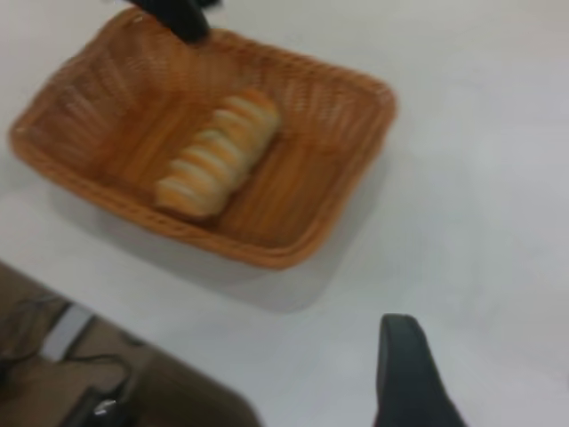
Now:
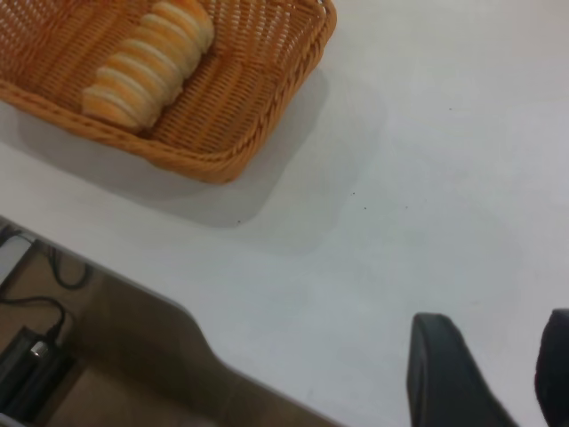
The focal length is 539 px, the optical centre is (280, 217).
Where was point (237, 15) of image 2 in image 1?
[301, 103]
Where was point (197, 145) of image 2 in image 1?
[262, 230]
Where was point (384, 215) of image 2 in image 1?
[451, 301]
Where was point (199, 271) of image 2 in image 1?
[264, 358]
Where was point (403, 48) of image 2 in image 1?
[464, 127]
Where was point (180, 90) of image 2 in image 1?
[247, 177]
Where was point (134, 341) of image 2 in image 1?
[196, 400]
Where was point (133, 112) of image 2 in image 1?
[202, 202]
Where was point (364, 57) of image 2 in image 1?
[425, 137]
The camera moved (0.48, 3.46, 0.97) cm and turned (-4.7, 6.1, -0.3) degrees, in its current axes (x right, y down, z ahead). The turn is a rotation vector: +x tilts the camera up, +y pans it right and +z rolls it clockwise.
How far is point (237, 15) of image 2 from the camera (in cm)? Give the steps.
In image 1: (301, 103)
Lens distortion: small
Corrected for the turn = (301, 103) rotated by (4.7, -6.1, 0.3) degrees = (244, 56)
Disparity in y = 56 - 15 = 41 px
Pixels from centre = 56 - 217 = -161 px
Depth = (focal length * move down - pixels from centre * move ahead) / disparity = (539 * 3.46 - (-161) * 0.97) / 41 = (1864.94 - (-156.17)) / 41 = 2021.11 / 41 = 49.3 cm
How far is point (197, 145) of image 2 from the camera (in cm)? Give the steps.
In image 1: (262, 230)
Lens distortion: small
Corrected for the turn = (262, 230) rotated by (4.7, -6.1, 0.3) degrees = (204, 185)
Disparity in y = 185 - 145 = 40 px
Pixels from centre = 185 - 217 = -32 px
Depth = (focal length * move down - pixels from centre * move ahead) / disparity = (539 * 3.46 - (-32) * 0.97) / 40 = (1864.94 - (-31.04)) / 40 = 1895.98 / 40 = 47.4 cm
